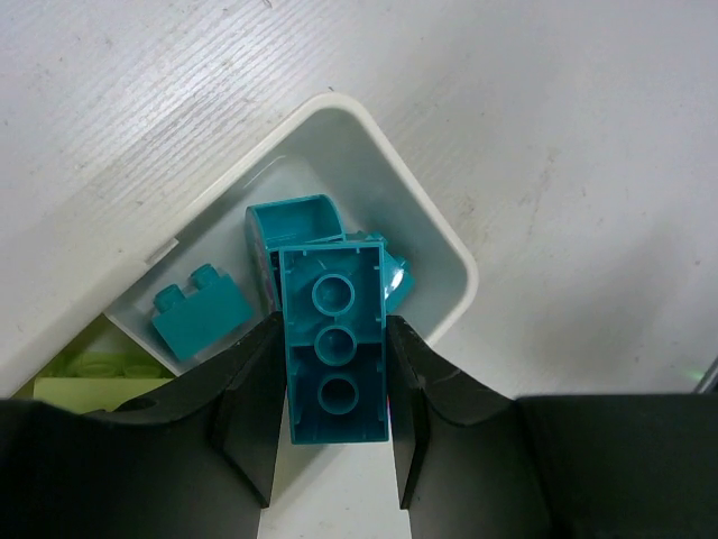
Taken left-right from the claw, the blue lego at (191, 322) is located 2 inches left.
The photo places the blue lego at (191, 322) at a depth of 6 inches.
